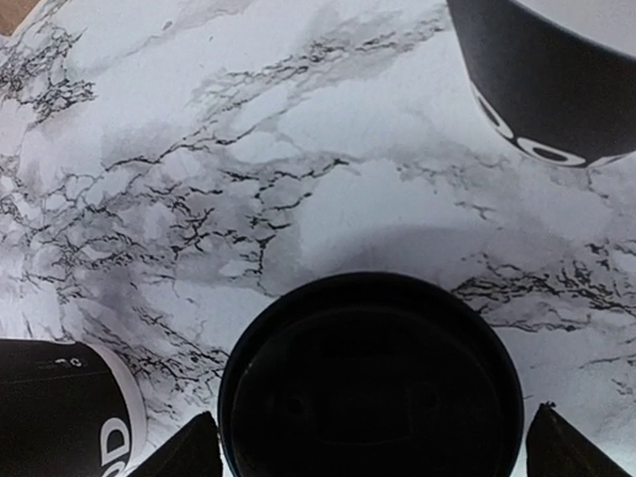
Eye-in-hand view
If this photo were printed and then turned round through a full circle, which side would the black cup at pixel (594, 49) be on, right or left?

right

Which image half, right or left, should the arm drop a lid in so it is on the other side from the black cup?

left

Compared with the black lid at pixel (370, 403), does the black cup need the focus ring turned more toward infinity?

no

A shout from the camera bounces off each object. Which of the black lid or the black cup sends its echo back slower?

the black lid

